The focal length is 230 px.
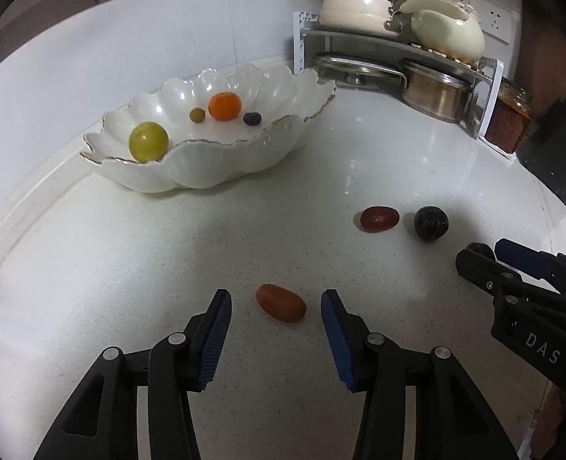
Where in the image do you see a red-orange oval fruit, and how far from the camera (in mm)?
[280, 307], 121 mm

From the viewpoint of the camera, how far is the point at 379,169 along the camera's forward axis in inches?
8.58

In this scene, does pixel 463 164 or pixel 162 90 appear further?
pixel 162 90

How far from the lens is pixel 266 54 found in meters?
0.398

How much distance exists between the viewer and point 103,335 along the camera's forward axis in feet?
0.374

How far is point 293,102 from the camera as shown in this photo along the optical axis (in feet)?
0.860

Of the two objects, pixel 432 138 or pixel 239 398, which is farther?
pixel 432 138

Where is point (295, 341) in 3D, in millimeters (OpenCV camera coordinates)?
(7, 61, 119)

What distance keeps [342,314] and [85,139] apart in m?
0.277

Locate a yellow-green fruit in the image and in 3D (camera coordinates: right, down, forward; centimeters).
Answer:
(148, 142), at (-14.1, -9.3, 20.6)

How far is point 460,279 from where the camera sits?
136mm

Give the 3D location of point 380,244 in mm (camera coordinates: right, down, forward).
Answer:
(70, 10, 159)

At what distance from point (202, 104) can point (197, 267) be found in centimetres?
27.0

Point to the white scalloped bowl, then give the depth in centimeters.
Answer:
(202, 155), 13.3 centimeters

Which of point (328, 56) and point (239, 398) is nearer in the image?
point (239, 398)

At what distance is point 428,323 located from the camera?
0.118 metres

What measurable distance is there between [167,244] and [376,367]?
0.523 feet

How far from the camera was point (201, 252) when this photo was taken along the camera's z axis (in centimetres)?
15.9

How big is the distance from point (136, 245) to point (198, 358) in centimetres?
14.0

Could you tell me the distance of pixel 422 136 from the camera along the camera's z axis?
280 mm

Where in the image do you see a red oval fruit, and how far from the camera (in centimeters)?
(379, 219), 15.9 centimeters

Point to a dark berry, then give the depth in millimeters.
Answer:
[252,118], 261 millimeters
